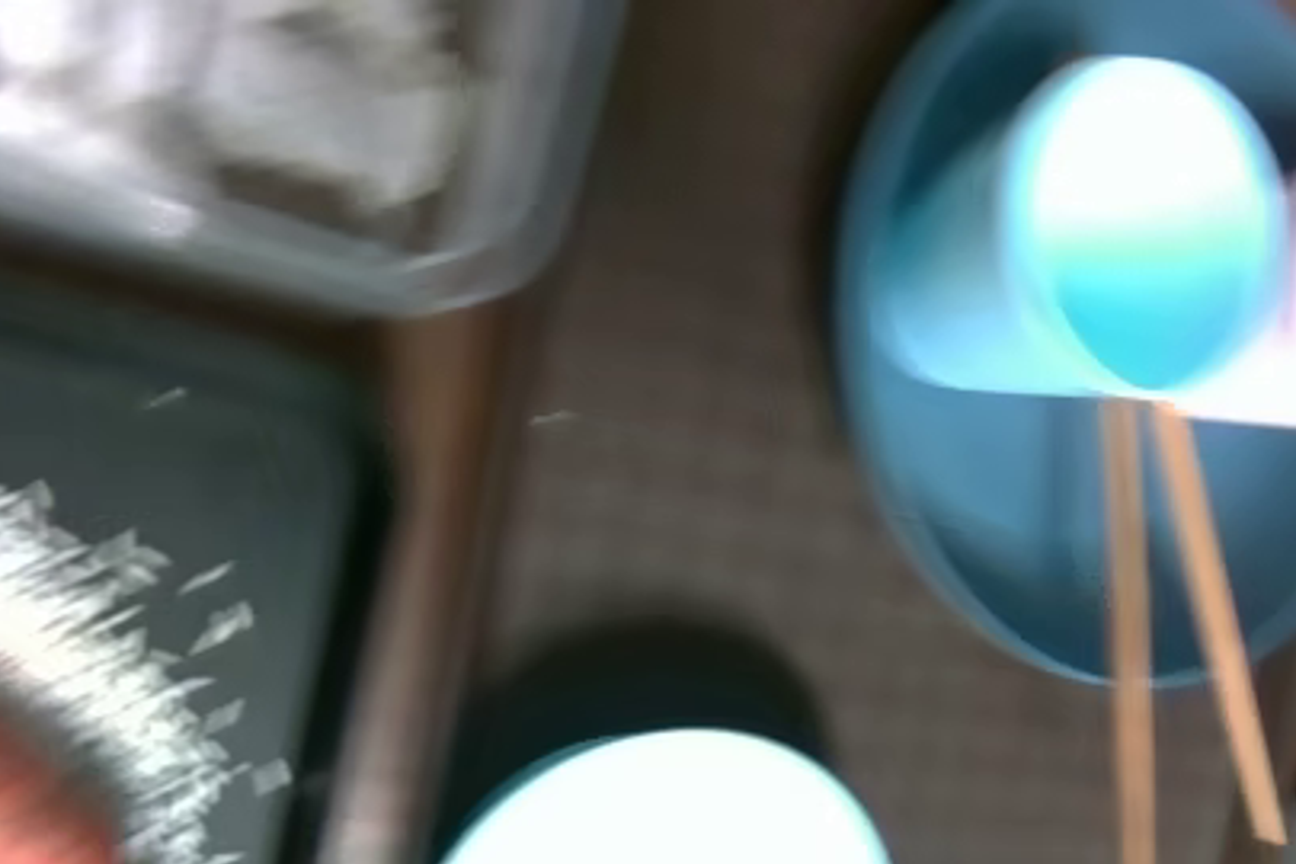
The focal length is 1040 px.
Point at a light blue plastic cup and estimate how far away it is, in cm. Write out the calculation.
Location: (1080, 267)
Opposite edges: (894, 227), (1284, 227)
Size in the image = 1284 − 894 = 390 px
Actual size ≈ 9.5 cm
Depth = focal length × actual size / size in the image = 1040 × 9.5 / 390 = 25.3 cm
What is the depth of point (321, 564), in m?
0.248
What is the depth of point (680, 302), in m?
0.280
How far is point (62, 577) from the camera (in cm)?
22.6
